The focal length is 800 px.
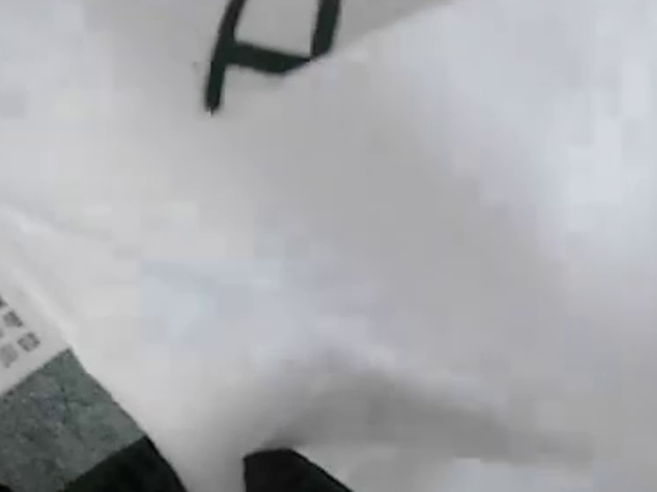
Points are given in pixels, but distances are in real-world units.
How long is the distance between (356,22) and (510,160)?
33 millimetres

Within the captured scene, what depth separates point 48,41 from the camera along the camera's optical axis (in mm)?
131

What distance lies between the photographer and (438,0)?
0.121 m

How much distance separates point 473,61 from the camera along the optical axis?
0.412ft

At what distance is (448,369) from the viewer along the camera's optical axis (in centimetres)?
14.4

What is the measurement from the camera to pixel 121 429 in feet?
0.628

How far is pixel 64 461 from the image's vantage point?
203 mm

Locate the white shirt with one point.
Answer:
(484, 246)

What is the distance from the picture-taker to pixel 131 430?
0.191 meters

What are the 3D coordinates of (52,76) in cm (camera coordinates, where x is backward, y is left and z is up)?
(-13.0, 4.5, 2.8)

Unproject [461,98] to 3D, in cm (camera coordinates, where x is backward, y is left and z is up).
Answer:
(-12.8, -2.0, 2.3)

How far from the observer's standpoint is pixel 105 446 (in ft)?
0.644
